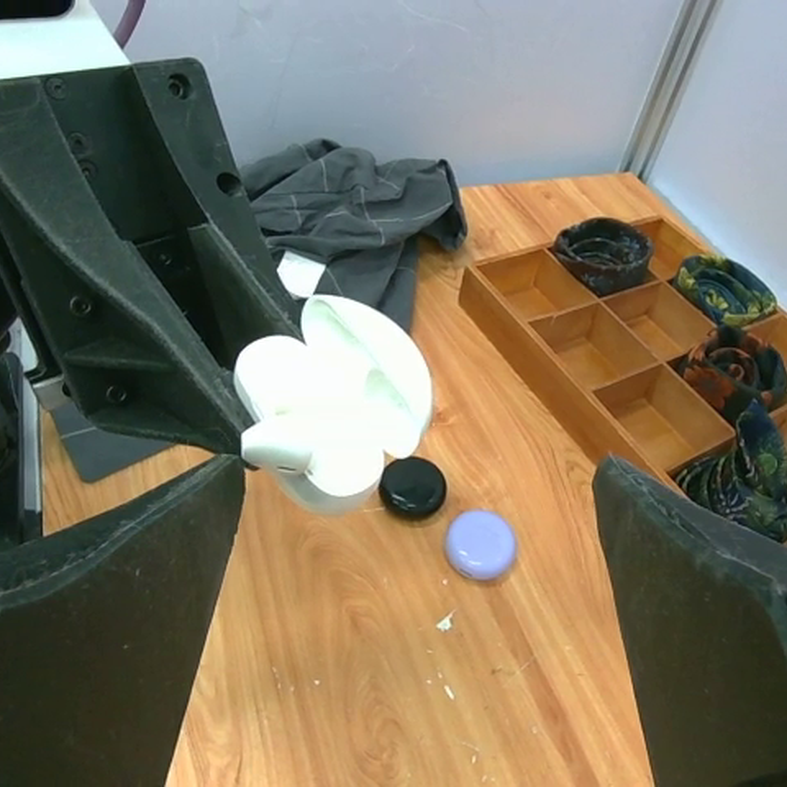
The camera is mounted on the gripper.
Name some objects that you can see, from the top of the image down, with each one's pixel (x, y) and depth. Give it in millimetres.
1. dark gray cloth: [327, 202]; 596 mm
2. rolled patterned cloth: [605, 254]; 623 mm
3. rolled patterned cloth: [723, 289]; 628 mm

